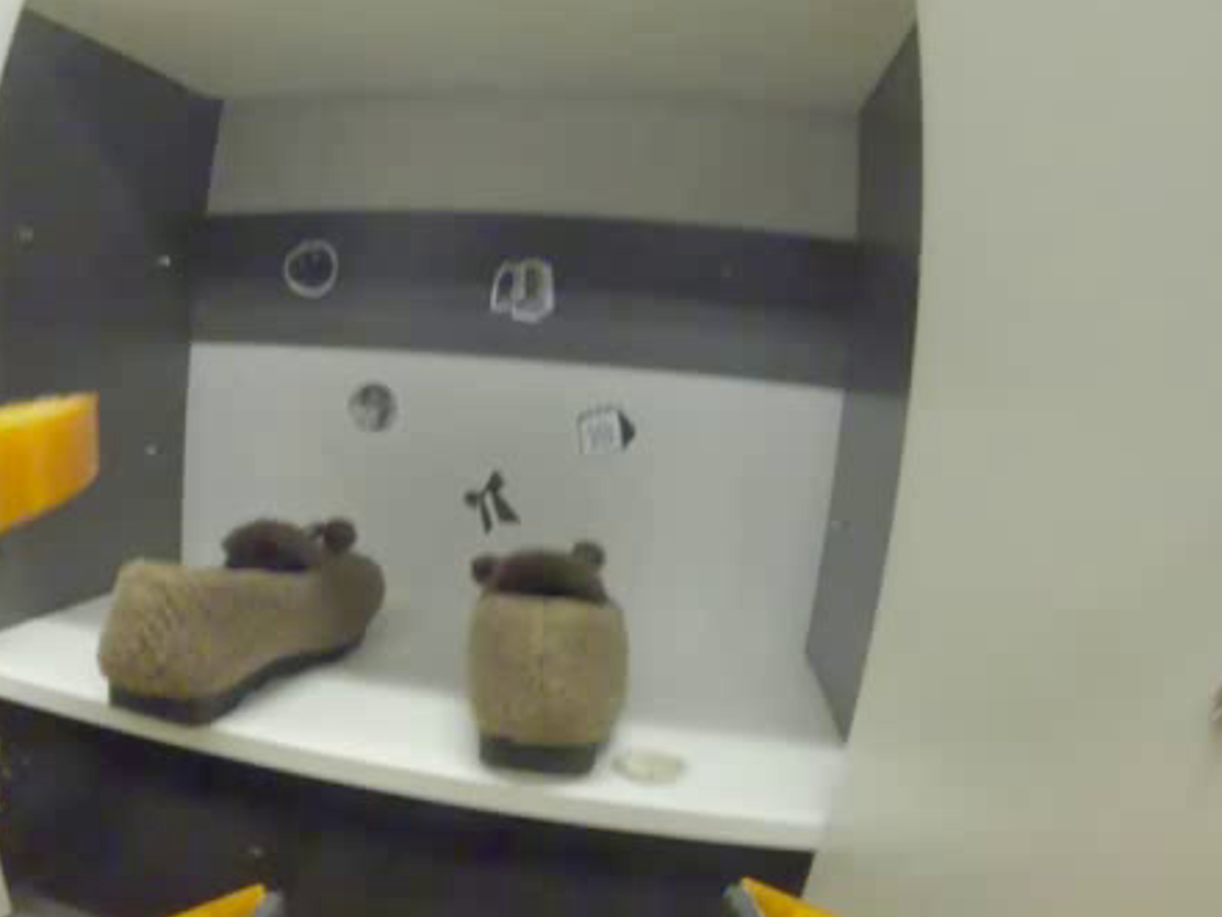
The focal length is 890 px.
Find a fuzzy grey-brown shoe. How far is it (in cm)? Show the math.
Position in the image: (555, 657)
Edges: (469, 659), (627, 659)
Apparent span = 627 − 469 = 158 px
True span ≈ 6.8 cm
Distance from the camera = focal length × true span / apparent span = 890 × 6.8 / 158 = 38.3 cm
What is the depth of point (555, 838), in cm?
61.7
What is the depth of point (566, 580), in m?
0.418
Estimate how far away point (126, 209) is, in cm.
53.8
